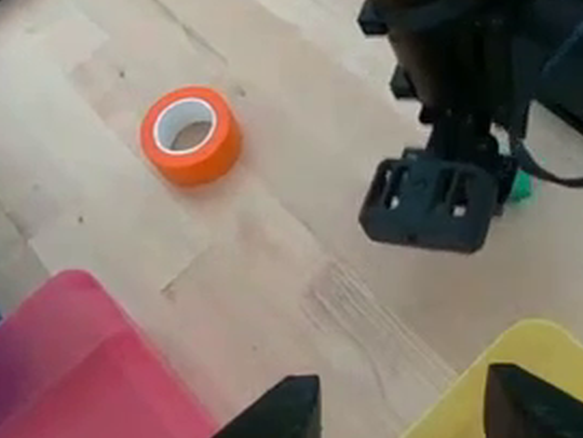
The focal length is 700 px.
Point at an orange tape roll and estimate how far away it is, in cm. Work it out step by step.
Location: (193, 106)
Edge pixels: (168, 94), (212, 181)
Size in pixels = √((212 − 168)² + (181 − 94)²) = 97 px
True size ≈ 6.6 cm
Depth = focal length × true size ÷ size in pixels = 700 × 6.6 ÷ 97 = 47.6 cm
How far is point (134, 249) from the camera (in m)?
0.451
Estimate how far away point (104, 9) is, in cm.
53.9
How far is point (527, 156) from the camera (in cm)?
40.6
